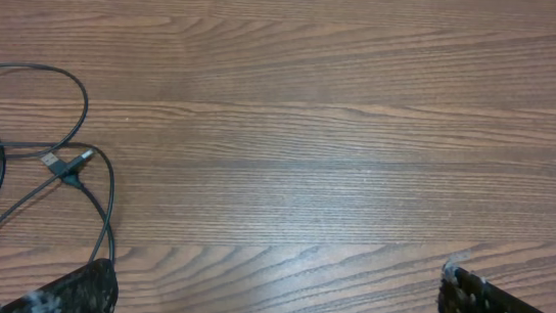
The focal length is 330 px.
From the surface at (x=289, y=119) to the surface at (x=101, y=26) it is 0.26 metres.
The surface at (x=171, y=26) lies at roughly 0.42 metres from the camera.
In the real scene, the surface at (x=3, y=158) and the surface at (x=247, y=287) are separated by 0.28 metres, point to point.
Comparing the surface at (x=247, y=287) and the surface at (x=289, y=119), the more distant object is the surface at (x=289, y=119).
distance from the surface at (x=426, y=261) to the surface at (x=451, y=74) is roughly 0.24 metres
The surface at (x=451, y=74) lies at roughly 0.42 metres from the camera.
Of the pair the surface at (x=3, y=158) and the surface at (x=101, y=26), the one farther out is the surface at (x=101, y=26).
